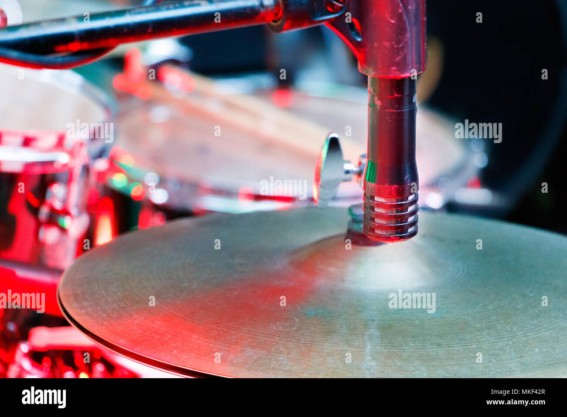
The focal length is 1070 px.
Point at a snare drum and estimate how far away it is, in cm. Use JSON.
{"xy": [256, 145], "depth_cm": 108.8}
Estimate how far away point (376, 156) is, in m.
0.644
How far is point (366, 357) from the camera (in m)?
0.628
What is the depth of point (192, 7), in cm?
57.0
